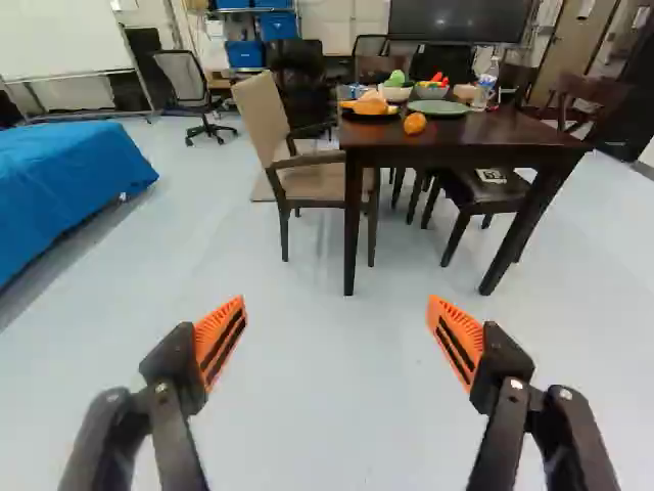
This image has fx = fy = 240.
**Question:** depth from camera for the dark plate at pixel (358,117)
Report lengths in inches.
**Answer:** 37.1

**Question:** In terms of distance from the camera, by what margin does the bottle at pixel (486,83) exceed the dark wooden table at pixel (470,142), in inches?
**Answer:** 9.2

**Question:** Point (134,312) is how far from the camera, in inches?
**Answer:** 43.3

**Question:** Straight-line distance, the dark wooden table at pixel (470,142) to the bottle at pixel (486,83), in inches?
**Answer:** 18.1

